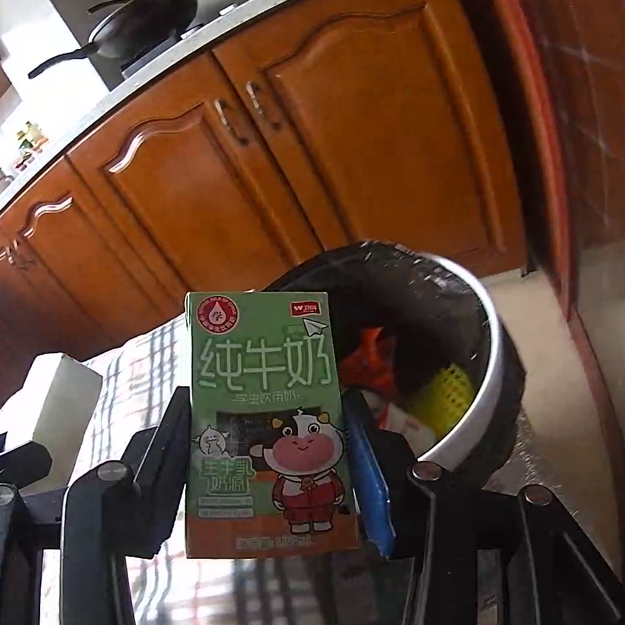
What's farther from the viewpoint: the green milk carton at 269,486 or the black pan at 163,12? the black pan
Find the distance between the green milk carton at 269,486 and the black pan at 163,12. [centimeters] 104.6 centimeters
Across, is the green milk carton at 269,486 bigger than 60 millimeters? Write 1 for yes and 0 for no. 0
